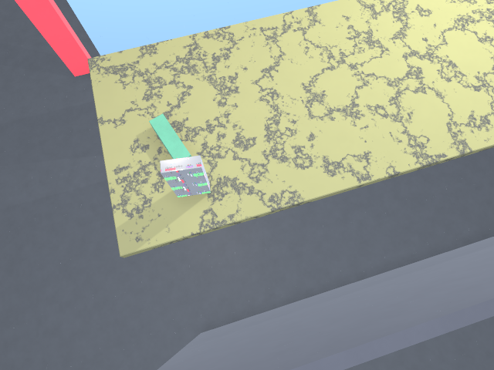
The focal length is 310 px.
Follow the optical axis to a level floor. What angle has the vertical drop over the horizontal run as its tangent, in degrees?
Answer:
71
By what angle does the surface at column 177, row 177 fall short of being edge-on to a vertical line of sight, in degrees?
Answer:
0
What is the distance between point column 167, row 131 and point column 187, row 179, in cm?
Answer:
18.7
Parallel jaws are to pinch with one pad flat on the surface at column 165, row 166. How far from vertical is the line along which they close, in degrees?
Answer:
0
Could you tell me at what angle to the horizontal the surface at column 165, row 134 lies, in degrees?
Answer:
0
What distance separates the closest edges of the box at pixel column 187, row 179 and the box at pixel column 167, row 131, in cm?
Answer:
4.7
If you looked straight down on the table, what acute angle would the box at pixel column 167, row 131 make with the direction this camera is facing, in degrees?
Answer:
34
